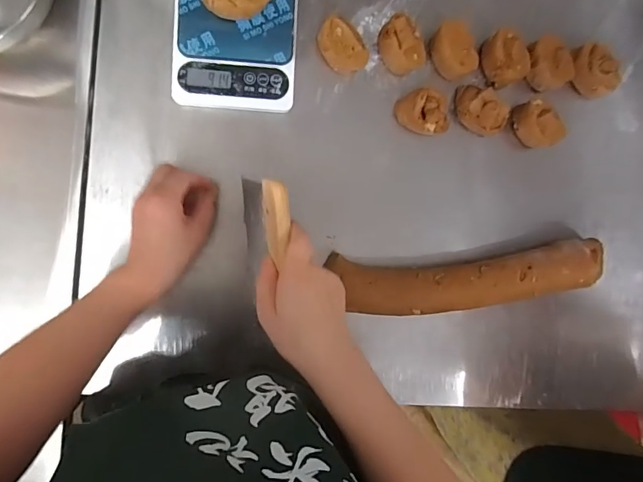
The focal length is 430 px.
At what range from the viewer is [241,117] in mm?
504

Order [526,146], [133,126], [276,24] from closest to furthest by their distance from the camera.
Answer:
[276,24]
[133,126]
[526,146]

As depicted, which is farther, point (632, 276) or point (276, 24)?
point (632, 276)

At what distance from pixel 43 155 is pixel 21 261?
121 mm

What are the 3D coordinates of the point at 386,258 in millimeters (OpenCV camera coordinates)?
(83, 21, 558)

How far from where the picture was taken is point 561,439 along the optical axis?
0.84 meters

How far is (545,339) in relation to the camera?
1.936 feet

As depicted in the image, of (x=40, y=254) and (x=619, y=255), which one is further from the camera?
(x=619, y=255)

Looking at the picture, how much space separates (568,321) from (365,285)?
294mm

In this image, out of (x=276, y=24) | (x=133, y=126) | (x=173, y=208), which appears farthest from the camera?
(x=133, y=126)

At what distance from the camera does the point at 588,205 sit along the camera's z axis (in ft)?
1.99

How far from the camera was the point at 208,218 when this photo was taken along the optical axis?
457 mm

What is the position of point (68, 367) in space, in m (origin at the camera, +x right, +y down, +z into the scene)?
(-0.193, 0.096, 0.331)

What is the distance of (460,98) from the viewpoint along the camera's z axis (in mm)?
523

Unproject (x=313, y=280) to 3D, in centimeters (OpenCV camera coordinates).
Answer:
(-0.8, 3.4, 38.2)

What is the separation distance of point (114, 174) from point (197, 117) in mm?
115

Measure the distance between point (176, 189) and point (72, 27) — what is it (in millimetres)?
228

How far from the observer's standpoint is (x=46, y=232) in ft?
1.53

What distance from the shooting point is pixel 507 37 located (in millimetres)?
502

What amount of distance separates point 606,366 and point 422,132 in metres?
0.41

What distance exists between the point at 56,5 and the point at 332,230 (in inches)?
15.55

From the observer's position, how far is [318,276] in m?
0.39

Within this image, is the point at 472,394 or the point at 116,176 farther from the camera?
the point at 472,394
